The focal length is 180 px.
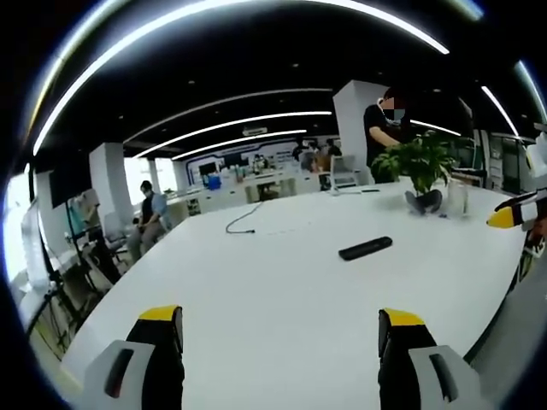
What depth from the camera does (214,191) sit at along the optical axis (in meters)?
2.80

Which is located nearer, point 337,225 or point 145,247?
point 337,225

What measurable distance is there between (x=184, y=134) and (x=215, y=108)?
4.122 ft

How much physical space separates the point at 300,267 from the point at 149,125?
13.645ft

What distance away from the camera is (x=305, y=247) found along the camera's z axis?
0.49 meters

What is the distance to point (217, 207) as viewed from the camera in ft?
8.68

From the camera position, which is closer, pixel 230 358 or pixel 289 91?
pixel 230 358

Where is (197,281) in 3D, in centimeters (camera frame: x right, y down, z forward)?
(-21.1, 15.1, 39.0)

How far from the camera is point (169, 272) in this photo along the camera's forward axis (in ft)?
1.46

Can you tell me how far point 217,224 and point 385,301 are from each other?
0.80m

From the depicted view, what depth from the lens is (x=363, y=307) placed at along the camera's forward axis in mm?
243

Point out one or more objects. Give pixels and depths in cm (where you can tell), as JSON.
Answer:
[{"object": "white desk", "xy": [256, 282], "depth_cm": 36.3}, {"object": "cable", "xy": [239, 231]}]

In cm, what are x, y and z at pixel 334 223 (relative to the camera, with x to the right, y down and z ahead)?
(18.1, 1.2, 61.8)

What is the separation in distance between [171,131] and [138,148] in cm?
109.1

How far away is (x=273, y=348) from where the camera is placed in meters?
0.20

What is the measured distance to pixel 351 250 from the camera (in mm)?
400

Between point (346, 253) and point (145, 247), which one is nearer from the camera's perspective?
point (346, 253)

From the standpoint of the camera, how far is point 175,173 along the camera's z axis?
4.75m
